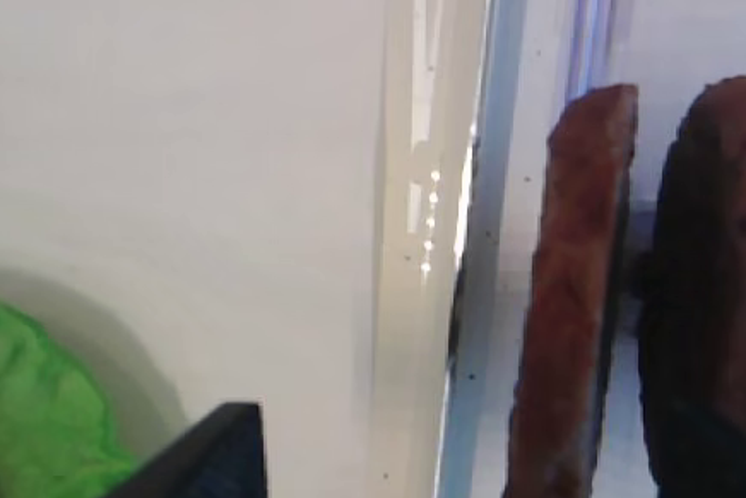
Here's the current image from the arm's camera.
- am I lined up on the tray located at <425, 243> to within 2.2 centimeters
Yes or no?
- Yes.
